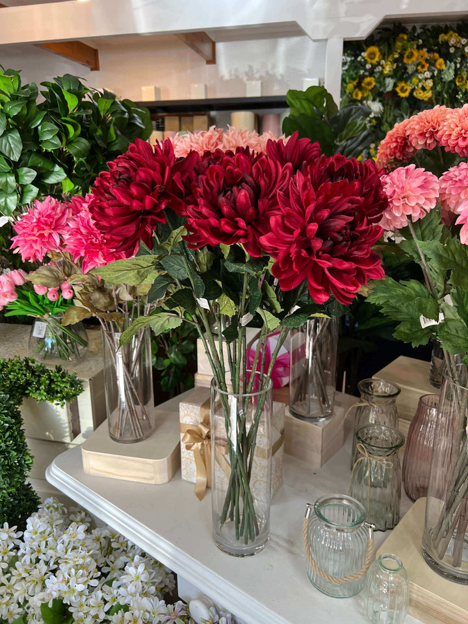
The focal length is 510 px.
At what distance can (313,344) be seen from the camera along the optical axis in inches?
35.5

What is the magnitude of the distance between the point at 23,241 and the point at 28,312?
1.26 feet

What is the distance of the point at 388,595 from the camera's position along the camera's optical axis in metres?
0.60

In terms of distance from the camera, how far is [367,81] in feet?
8.52

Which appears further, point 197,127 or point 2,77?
point 197,127

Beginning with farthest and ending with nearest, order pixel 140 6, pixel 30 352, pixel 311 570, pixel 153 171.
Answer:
1. pixel 140 6
2. pixel 30 352
3. pixel 311 570
4. pixel 153 171

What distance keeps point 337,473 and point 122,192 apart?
643 millimetres

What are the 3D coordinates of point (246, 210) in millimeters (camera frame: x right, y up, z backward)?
(11, 89, -448)

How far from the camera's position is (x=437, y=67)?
2504mm

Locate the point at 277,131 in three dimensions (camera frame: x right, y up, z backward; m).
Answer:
(0.23, 0.95, -2.68)

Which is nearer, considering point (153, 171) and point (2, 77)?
point (153, 171)

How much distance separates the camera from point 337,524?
627 millimetres

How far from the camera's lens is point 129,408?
923 mm

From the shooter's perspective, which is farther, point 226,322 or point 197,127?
point 197,127

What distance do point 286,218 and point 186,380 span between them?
3.10 feet

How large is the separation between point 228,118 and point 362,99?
736 millimetres

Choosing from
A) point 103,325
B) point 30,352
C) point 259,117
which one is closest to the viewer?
point 103,325

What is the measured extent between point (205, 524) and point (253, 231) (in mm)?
516

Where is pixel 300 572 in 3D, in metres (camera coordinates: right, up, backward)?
(0.09, -0.35, -0.68)

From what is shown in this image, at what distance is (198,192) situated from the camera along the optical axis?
0.46 meters

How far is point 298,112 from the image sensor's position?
0.91 metres

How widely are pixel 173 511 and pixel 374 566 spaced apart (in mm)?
330

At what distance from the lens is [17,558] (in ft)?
3.19
